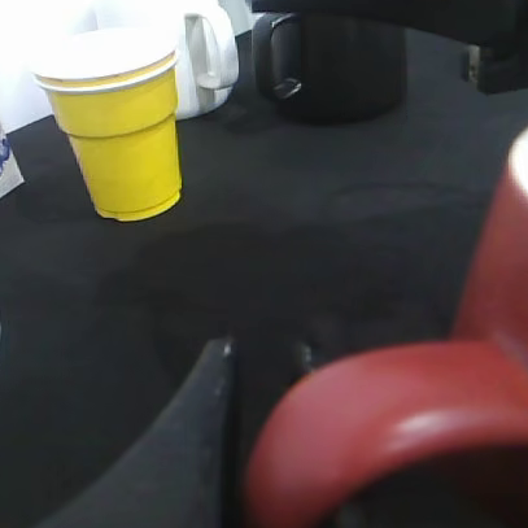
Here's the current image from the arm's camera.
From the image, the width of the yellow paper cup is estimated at 6 centimeters.
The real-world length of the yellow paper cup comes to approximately 10 centimeters.
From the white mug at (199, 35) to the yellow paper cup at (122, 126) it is 14 centimeters.
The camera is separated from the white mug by 42 centimeters.
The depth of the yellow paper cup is 30 centimeters.
